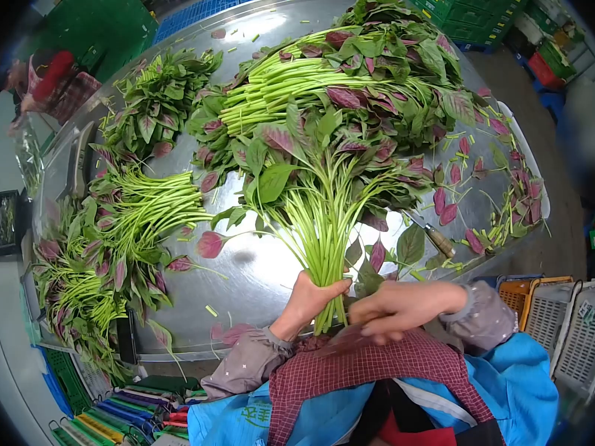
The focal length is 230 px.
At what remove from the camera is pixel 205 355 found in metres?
0.426

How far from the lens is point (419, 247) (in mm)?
423

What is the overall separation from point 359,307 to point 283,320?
121 millimetres

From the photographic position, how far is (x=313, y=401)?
0.604 feet

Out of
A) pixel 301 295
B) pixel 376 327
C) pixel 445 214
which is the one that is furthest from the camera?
pixel 445 214

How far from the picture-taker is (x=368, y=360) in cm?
21.6

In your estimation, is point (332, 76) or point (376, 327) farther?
point (332, 76)

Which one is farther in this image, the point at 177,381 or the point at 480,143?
the point at 177,381

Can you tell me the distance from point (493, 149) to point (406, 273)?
0.449 metres

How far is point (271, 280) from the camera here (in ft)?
1.516

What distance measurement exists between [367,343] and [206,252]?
0.881 ft

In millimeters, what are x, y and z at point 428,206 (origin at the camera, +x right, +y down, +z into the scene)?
(292, -39, 447)

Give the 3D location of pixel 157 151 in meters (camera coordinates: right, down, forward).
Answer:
(-0.386, -0.199, 0.523)

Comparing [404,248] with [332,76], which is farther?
[404,248]

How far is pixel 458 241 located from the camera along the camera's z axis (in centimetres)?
42.2

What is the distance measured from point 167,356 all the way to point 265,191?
18.80 inches

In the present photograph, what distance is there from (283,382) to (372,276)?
11.10 inches

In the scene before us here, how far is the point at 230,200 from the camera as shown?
493 millimetres

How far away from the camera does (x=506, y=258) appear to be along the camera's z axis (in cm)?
36.0

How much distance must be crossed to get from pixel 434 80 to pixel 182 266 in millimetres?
639

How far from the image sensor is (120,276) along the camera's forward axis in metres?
0.375

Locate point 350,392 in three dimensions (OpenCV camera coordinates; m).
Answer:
(0.054, 0.173, 0.181)

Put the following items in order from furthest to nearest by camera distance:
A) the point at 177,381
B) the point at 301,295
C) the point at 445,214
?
the point at 177,381 → the point at 445,214 → the point at 301,295
